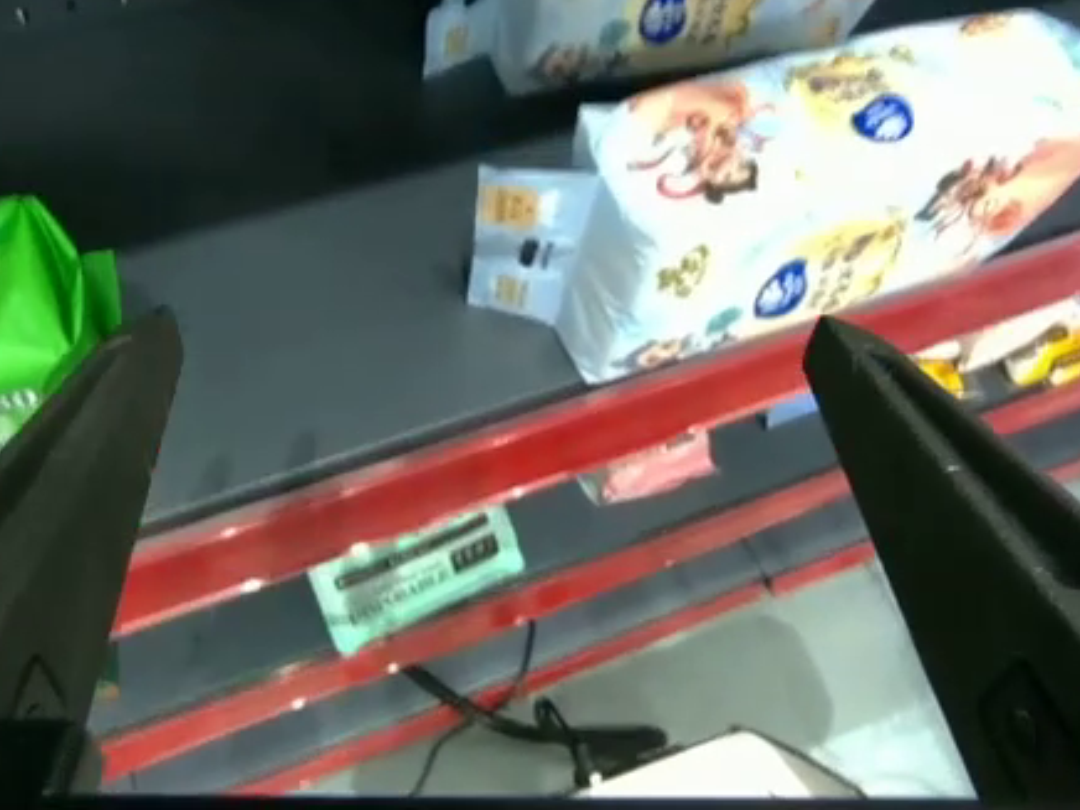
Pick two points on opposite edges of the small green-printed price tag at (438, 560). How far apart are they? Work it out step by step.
True size: about 17.7 cm
Edge pixels: (326, 614), (512, 526)
Apparent size = sqrt((512 - 326)^2 + (614 - 526)^2) = 206 px
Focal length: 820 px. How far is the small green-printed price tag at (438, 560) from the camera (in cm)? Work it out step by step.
Depth = focal length * true size / apparent size = 820 * 17.7 / 206 = 70.5 cm
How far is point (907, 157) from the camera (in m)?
0.299
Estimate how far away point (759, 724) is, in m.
1.191
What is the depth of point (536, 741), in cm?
112.6
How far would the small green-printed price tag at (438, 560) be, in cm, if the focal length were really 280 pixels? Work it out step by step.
Depth = focal length * true size / apparent size = 280 * 17.7 / 206 = 24.1 cm
